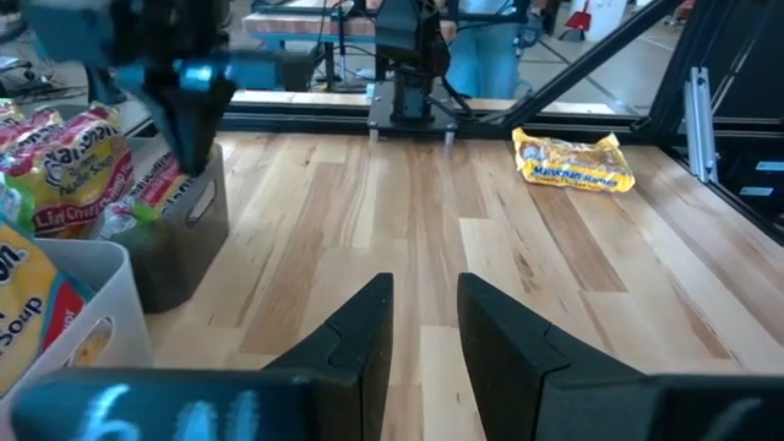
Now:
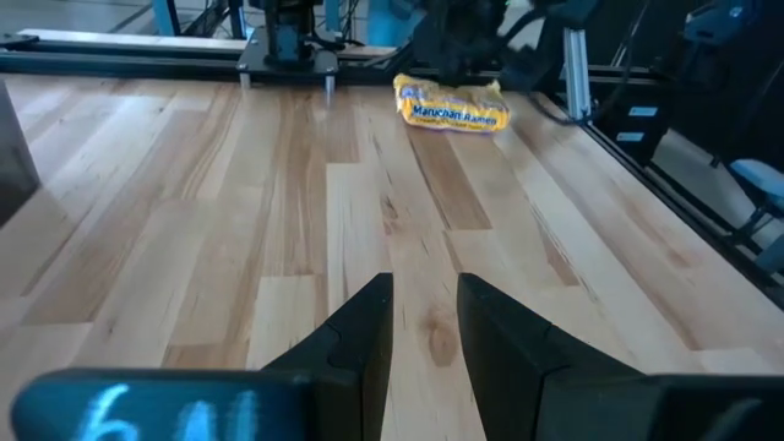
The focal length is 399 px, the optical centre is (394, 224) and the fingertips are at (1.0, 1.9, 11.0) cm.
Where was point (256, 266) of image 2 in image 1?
[415, 315]
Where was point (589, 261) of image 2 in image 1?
[738, 333]
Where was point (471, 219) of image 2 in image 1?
[604, 281]
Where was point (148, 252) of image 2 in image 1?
[323, 296]
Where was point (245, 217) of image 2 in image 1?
[397, 267]
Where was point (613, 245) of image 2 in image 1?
[760, 315]
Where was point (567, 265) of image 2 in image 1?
[714, 336]
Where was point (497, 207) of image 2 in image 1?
[630, 270]
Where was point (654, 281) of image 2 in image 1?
out of view
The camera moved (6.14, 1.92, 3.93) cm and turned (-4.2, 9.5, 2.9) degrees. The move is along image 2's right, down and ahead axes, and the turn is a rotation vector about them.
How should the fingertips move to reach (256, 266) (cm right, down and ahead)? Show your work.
Same point in image 1: (415, 315)
Lens distortion: small
With the camera's turn undone = (415, 315) rotated by (4.2, -9.5, -2.9) degrees = (353, 285)
Shift in x = 353 - 256 = 97 px
Pixels from centre = 353 - 394 = -41 px
Depth = (focal length * move right - pixels from centre * move ahead) / shift = (399 * 6.14 - (-41) * 3.93) / 97 = (2449.86 - (-161.13)) / 97 = 2610.99 / 97 = 26.9 cm
Right of the camera = (x - centre x) * depth / focal length = (256 - 394) * 26.9 / 399 = -9.3 cm
Down from the camera = (y - centre y) * depth / focal length = (266 - 224) * 26.9 / 399 = 2.8 cm
From the fingertips = (right, down, depth) - fingertips = (-9.3, 2.8, 26.9) - (1.0, 1.9, 11.0) = (-10.3, 0.9, 15.9) cm
Would closing now pinch that exact spot? no
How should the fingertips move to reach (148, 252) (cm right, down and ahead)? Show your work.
Same point in image 1: (323, 296)
Lens distortion: small
With the camera's turn undone = (323, 296) rotated by (4.2, -9.5, -2.9) degrees = (256, 274)
Shift in x = 256 - 148 = 108 px
Pixels from centre = 256 - 394 = -138 px
Depth = (focal length * move right - pixels from centre * move ahead) / shift = (399 * 6.14 - (-138) * 3.93) / 108 = (2449.86 - (-542.34)) / 108 = 2992.2 / 108 = 27.7 cm
Right of the camera ≈ -17.3 cm
Down from the camera ≈ 2.0 cm
From the fingertips = (right, down, depth) - fingertips = (-17.3, 2.0, 27.7) - (1.0, 1.9, 11.0) = (-18.3, 0.1, 16.7) cm
Would closing now pinch that exact spot? no
